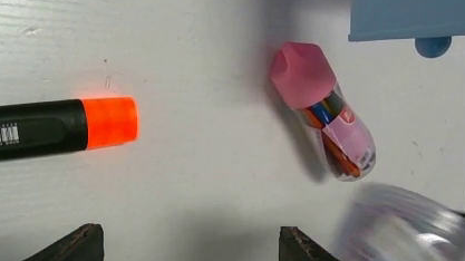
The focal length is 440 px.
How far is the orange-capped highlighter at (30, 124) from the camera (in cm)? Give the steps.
Physical span ≈ 2.5 cm
Opposite edges: (28, 104), (34, 155)
Apparent span = √((34 - 28)² + (155 - 104)²) = 51 px
Distance from the camera = focal length · physical span / apparent span = 440 · 2.5 / 51 = 21.6 cm
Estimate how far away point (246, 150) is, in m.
0.337
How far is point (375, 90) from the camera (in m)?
0.449
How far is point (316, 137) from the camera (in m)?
0.359
